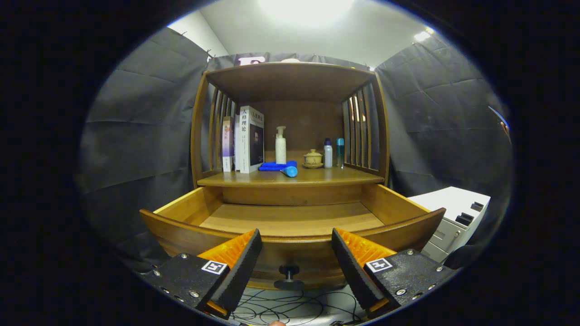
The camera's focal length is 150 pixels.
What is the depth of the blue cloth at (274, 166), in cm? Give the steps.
Real size ≈ 14.5 cm
Edge pixels: (259, 167), (296, 165)
Apparent size = sqrt((296 - 259)^2 + (167 - 165)^2) = 37 px
Depth = focal length * real size / apparent size = 150 * 14.5 / 37 = 58.8 cm
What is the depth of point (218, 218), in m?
0.359
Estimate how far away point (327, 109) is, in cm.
66.9
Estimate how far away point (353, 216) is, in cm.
37.1
